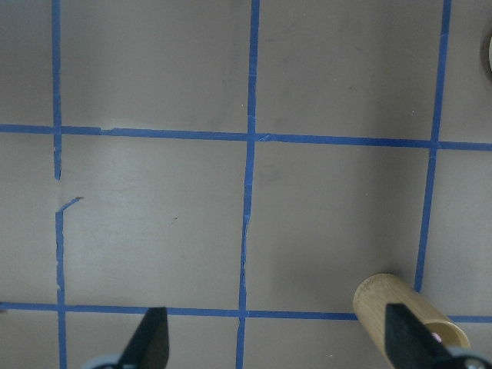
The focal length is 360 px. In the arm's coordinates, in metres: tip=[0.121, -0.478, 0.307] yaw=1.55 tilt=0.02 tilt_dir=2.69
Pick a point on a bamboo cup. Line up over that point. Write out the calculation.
Bamboo cup: pixel (407, 312)
Going straight down, the gripper lands at: (255, 211)
Gap right in the image ~ 0.048 m
Gap up in the image ~ 0.012 m, ignoring height (the point only appears below the landing spot because of the viewpoint)
Image right, in the arm's axes = (cos(yaw), sin(yaw)) = (cos(1.55), sin(1.55)) = (0.021, 1.000)
Image up, in the arm's axes = (-sin(yaw), cos(yaw)) = (-1.000, 0.021)
Move = gap right * image right + gap up * image up = 0.048 * (0.021, 1.000) + 0.012 * (-1.000, 0.021) = (-0.011, 0.048) m
New position = tip + move = (0.121, -0.478) + (-0.011, 0.048) = (0.110, -0.430) m
Distance to move = sqrt((-0.011)**2 + 0.048**2) = 0.049 m
Already lined up (within 0.02 m)? 0.049 >= 0.02, so no
